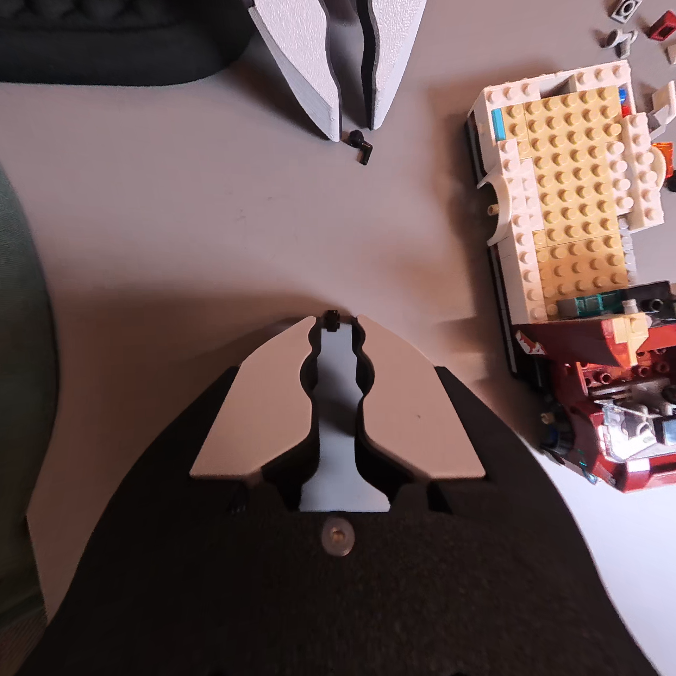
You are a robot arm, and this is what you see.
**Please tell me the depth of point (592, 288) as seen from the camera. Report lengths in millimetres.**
about 127 millimetres

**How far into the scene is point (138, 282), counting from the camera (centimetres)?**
about 14.8 centimetres

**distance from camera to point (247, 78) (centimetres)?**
about 14.5 centimetres

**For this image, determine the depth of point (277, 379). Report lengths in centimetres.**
about 9.0 centimetres

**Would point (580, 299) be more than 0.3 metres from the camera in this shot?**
no

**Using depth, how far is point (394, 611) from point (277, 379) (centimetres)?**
about 6.2 centimetres

